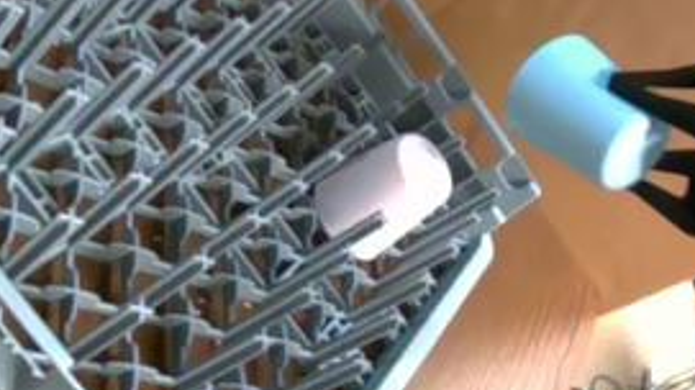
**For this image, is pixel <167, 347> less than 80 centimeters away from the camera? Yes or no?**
yes

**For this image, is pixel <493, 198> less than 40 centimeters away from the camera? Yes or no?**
no

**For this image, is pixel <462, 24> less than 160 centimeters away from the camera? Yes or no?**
yes

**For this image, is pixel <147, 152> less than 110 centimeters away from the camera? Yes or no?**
yes

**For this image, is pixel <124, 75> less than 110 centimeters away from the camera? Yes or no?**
yes

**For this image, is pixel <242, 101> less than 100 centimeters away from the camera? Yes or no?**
yes

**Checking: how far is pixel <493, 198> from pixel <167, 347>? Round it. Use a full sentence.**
The segment joining pixel <493, 198> and pixel <167, 347> has a length of 34 centimeters.

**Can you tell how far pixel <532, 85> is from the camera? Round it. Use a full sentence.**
By my estimate, pixel <532, 85> is 54 centimeters from the camera.

